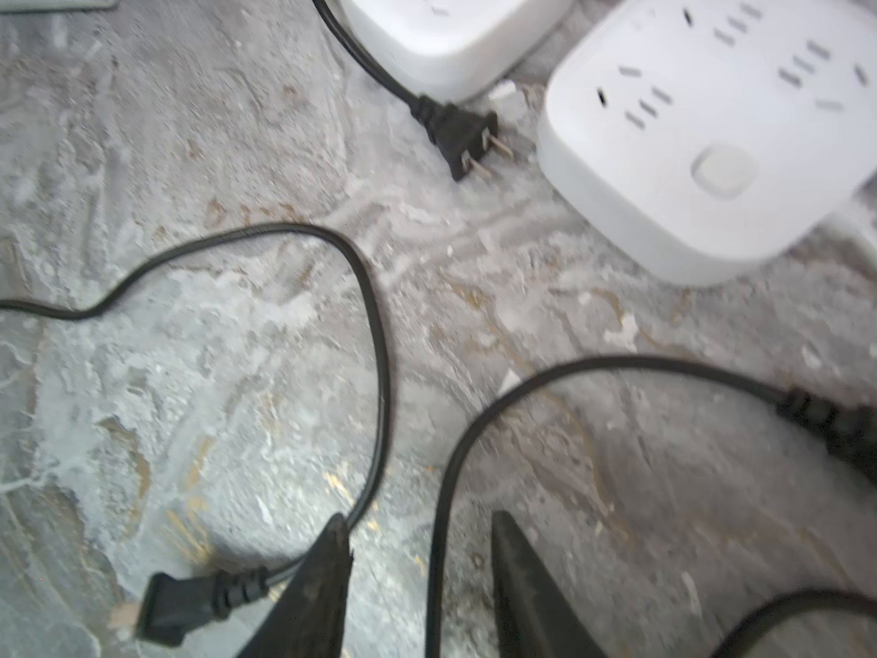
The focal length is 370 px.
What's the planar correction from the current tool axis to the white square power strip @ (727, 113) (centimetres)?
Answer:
Right 10.1 centimetres, up 9.2 centimetres.
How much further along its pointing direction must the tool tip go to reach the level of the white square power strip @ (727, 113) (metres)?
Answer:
Roughly 0.077 metres.
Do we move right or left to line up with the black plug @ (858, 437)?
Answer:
Right.
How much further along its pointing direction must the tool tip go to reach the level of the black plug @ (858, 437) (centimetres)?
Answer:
Roughly 2.3 centimetres.
